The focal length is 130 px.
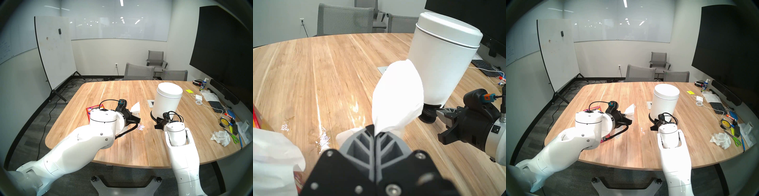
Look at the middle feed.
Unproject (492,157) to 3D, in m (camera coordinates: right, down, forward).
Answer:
(0.184, 0.096, 0.172)

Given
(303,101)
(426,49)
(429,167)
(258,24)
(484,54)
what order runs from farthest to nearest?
1. (258,24)
2. (484,54)
3. (303,101)
4. (426,49)
5. (429,167)

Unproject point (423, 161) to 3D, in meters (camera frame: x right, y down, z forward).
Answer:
(0.026, 0.037, 0.071)

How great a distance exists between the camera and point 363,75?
0.52 meters

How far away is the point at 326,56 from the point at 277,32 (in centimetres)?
228.6

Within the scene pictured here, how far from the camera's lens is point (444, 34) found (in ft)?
0.81

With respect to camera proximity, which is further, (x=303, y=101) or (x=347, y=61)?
(x=347, y=61)

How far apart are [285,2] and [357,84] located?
244.4 centimetres

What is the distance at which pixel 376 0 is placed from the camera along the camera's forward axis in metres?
2.20

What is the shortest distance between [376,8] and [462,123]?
2.69 metres

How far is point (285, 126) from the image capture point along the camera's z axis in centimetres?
30.3

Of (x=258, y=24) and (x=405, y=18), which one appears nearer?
(x=405, y=18)

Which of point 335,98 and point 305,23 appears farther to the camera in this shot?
point 305,23

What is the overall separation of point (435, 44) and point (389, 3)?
280.4 centimetres

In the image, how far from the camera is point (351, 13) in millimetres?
925

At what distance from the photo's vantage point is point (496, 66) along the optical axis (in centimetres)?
86.5

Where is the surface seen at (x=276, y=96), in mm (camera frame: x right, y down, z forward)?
(-335, -4, 368)

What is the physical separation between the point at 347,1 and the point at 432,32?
8.348 feet

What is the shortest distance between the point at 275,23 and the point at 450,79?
279.1 cm

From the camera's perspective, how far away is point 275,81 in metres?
0.42

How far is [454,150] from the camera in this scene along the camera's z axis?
327mm

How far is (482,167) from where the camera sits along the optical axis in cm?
29.3

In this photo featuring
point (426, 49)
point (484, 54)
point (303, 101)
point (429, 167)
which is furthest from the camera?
point (484, 54)
